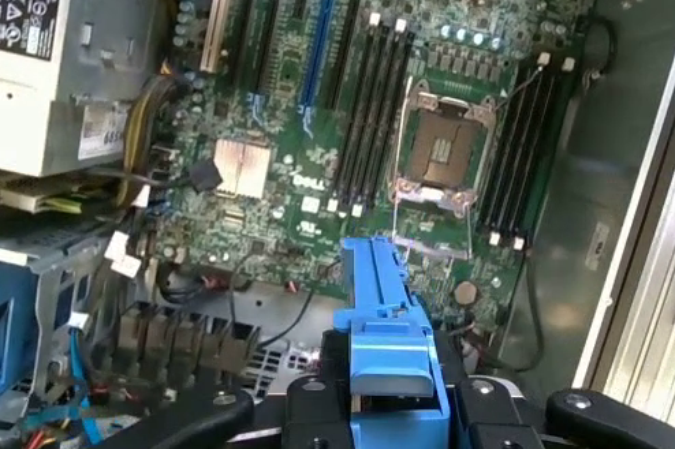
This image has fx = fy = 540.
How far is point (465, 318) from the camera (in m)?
0.470
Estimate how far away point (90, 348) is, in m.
0.392
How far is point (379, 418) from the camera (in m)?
0.107
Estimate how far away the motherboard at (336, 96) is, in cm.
43.3
